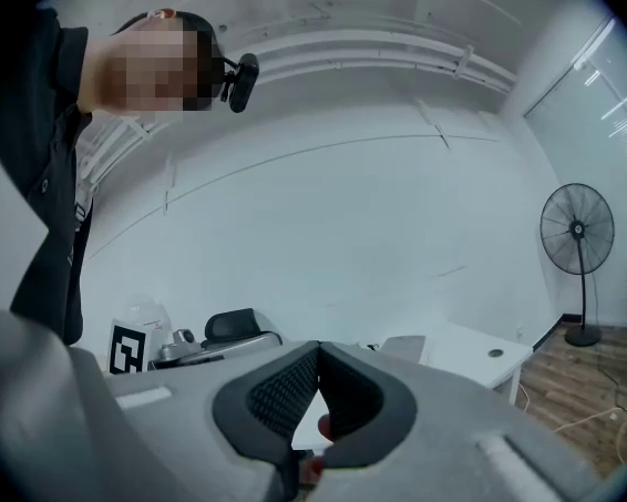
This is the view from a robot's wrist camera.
Prompt: From where this photo was taken, how far away is the point at (x=393, y=186)? A rough figure will do.
Response: 106 cm, roughly.

Prompt: How much more remote from the camera is the point at (x=466, y=161) than the point at (x=443, y=300)? A rough figure will do.
Response: By about 17 cm.

Prompt: Depth estimate for the point at (x=183, y=293), please. A rough figure will do.
Response: Estimated at 107 cm.

Prompt: If I'm looking through this camera, how far away is the point at (x=256, y=292)? A rough figure will do.
Response: 102 cm or so.

